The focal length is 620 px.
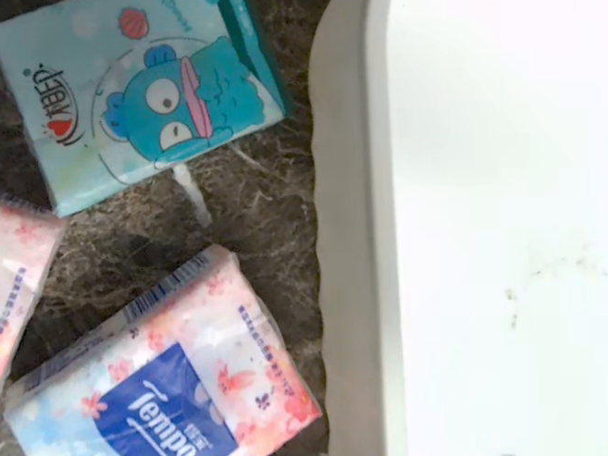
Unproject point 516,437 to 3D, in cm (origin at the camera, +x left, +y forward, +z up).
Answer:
(-7.1, 24.9, -6.7)

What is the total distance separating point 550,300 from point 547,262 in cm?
1.3

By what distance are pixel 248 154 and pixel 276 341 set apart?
0.06 metres

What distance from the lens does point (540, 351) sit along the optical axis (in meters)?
0.25

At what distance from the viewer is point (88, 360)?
0.545 feet

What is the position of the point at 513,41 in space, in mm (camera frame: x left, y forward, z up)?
(-73, 237, 65)

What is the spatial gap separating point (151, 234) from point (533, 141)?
14.1 centimetres

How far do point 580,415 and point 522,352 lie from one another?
0.108 ft

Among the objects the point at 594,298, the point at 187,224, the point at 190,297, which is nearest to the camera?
the point at 190,297

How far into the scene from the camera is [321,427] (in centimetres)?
22.3

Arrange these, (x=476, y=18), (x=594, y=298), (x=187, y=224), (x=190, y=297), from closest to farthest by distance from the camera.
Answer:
(x=190, y=297)
(x=187, y=224)
(x=476, y=18)
(x=594, y=298)

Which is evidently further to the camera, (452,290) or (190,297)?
(452,290)

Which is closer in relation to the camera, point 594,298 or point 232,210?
point 232,210

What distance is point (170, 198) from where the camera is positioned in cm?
19.6

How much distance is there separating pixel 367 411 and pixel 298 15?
0.383 feet

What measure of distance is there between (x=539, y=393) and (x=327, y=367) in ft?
0.28

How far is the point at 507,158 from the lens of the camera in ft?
0.78

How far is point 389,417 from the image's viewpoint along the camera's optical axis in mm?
155

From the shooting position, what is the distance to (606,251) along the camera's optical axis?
0.26 m

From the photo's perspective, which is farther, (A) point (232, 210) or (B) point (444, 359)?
(B) point (444, 359)

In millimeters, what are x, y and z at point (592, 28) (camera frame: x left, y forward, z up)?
(-104, 247, 71)

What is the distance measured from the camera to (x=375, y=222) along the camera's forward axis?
5.89 inches

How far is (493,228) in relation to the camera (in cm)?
23.8
